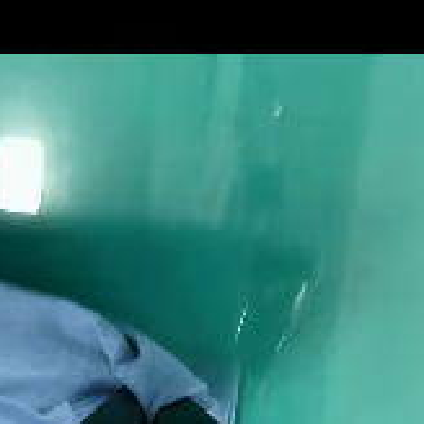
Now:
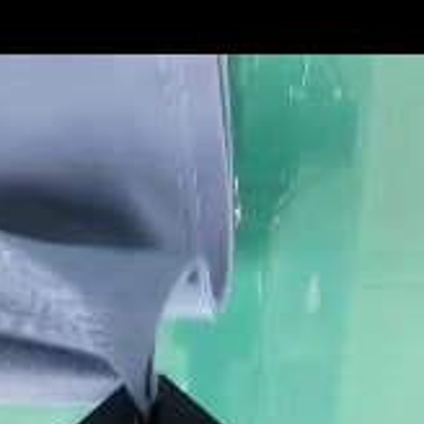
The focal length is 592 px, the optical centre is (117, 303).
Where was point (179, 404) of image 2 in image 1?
on the gripper
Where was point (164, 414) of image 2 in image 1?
on the gripper
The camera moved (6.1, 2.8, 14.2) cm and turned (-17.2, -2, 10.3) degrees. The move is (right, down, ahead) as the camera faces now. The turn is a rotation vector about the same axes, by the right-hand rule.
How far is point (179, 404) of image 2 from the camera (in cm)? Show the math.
Same point in image 1: it moves with the camera, so can't triangulate
Estimated depth ≈ 14.4 cm
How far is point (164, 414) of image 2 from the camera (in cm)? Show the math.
Same point in image 1: it moves with the camera, so can't triangulate
Estimated depth ≈ 14.2 cm
